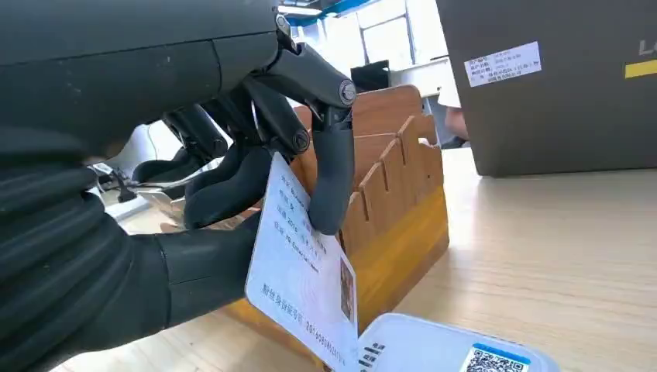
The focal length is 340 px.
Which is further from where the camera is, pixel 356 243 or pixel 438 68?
pixel 438 68

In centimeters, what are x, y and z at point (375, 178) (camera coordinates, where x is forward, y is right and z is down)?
(19.9, 2.8, -0.6)

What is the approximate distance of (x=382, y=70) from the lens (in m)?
3.273

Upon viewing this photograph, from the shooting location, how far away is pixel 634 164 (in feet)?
1.094

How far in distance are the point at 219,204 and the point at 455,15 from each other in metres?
0.292

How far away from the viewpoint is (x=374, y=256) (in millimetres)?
204

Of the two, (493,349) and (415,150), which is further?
(415,150)

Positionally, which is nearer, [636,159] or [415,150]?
[415,150]

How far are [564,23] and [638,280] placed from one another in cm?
21.3

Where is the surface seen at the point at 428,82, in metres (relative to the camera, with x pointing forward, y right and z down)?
(3.158, 0.954, -0.995)

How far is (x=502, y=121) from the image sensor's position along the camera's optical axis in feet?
1.183

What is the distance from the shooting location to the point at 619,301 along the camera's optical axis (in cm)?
18.6

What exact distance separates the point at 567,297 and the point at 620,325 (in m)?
0.028

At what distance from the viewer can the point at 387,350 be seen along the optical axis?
0.151 metres

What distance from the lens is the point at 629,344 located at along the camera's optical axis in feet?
0.519

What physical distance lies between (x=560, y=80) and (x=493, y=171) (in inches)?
4.95

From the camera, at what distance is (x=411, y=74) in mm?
3241

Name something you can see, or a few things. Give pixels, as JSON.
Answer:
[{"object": "ID card", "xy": [306, 274]}]
